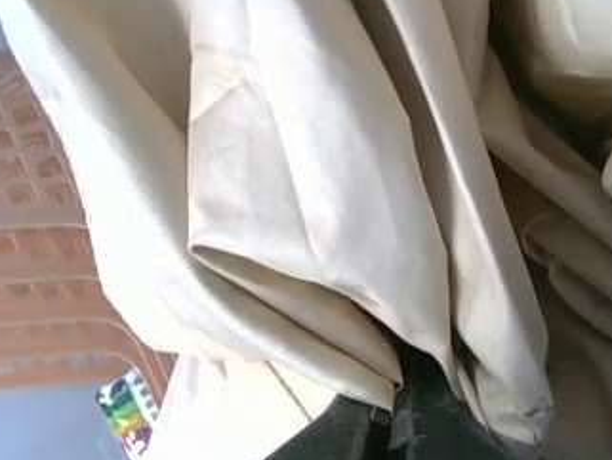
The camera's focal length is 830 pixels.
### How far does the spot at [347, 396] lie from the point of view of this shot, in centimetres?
~11 cm

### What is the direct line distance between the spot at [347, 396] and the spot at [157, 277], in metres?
~0.05 m

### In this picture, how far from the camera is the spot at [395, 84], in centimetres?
~12 cm

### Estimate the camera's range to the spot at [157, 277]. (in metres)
~0.15 m

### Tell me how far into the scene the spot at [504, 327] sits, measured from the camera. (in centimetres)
~11 cm

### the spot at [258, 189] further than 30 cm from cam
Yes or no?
no

